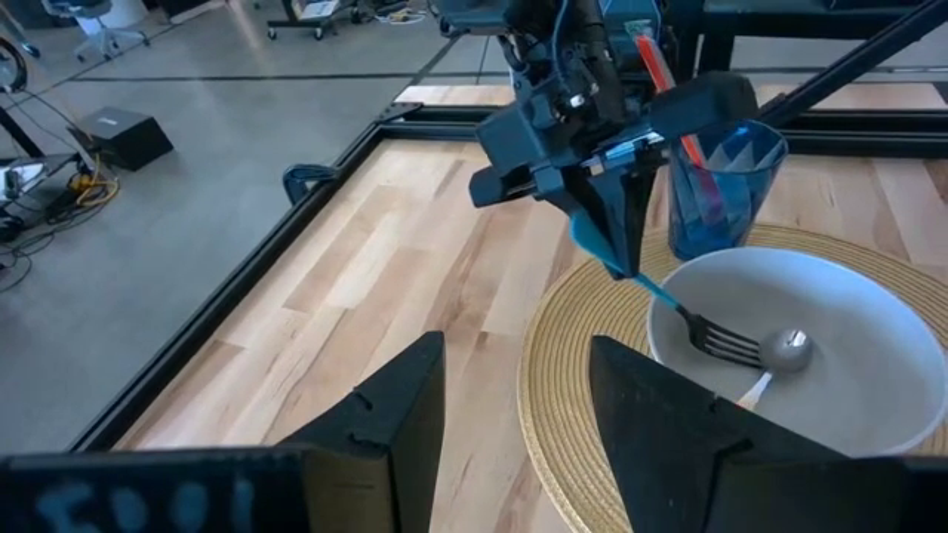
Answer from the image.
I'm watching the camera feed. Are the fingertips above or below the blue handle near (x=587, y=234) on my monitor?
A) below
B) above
A
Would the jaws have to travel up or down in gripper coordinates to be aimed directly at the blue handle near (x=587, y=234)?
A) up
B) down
B
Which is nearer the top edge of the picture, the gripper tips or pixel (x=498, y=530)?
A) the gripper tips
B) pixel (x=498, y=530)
A
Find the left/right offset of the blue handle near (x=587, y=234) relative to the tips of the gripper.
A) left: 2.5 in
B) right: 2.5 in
B
